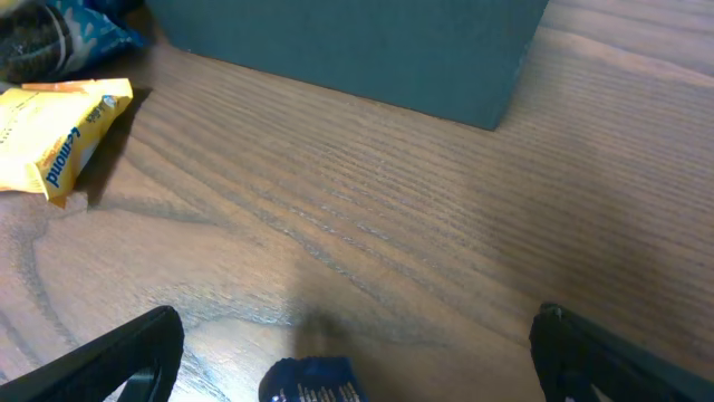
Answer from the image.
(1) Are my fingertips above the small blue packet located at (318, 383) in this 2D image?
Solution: yes
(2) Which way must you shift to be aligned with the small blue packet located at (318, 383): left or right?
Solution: left
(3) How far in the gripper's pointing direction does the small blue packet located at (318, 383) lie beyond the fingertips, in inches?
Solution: 0.4
